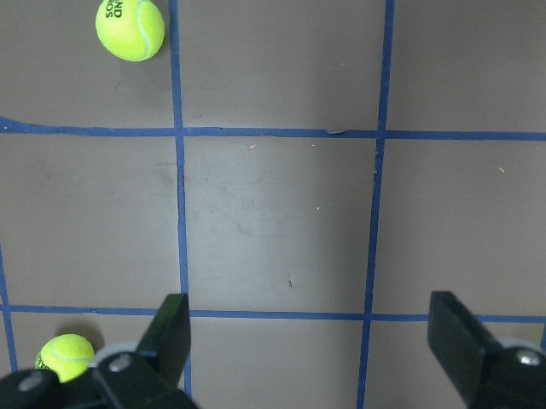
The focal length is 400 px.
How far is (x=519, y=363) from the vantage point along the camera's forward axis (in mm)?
96

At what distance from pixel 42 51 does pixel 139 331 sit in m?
0.364

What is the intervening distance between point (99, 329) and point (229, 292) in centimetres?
18.4

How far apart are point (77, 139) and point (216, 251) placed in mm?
214

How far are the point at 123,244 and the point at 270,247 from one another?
7.34 inches

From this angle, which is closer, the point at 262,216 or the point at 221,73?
the point at 221,73

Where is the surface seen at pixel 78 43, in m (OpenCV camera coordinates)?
(-0.229, -0.180, 0.450)

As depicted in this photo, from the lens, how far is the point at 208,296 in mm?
519

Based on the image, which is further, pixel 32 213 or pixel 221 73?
pixel 32 213

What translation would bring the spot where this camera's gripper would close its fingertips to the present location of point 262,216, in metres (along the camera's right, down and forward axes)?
(-0.034, -0.021, 0.335)

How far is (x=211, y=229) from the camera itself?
0.499 meters

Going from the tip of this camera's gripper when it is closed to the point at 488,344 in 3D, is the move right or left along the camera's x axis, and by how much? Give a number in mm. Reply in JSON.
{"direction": "right", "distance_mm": 45}

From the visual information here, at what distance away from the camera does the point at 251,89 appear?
0.460m

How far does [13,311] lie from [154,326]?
1.730 feet

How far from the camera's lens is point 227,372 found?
1.789 ft

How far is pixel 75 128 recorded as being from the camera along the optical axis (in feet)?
1.546

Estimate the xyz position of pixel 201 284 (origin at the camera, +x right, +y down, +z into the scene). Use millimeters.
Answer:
(-101, 105, 516)

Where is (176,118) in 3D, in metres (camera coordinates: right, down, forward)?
(-0.122, -0.100, 0.468)

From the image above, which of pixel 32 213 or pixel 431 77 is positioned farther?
pixel 32 213

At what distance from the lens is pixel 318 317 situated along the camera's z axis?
52.5cm

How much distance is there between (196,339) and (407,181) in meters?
0.342

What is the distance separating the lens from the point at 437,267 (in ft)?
1.667

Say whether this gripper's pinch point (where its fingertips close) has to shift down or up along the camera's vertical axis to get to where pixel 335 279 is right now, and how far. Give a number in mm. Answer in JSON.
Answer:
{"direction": "down", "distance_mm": 60}

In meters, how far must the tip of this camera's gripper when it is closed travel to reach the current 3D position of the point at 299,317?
0.383

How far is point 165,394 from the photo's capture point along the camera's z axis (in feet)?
0.265
